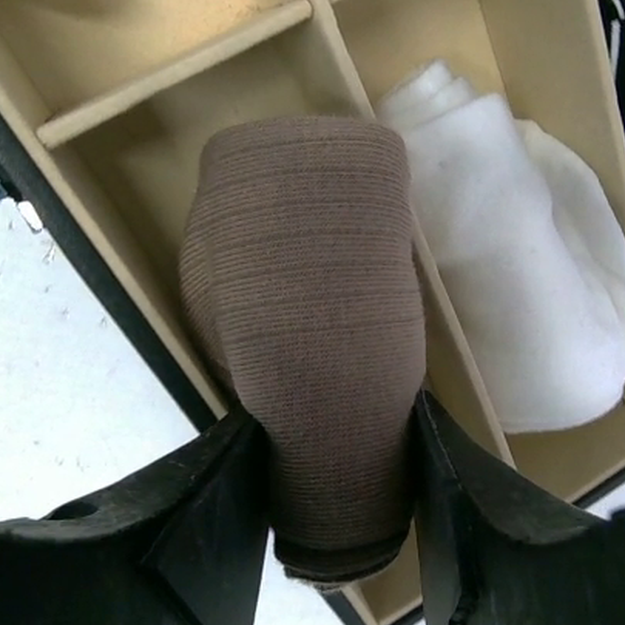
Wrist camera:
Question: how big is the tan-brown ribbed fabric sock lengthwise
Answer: 9.2cm.

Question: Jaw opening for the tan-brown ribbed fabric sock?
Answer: 4.5cm.

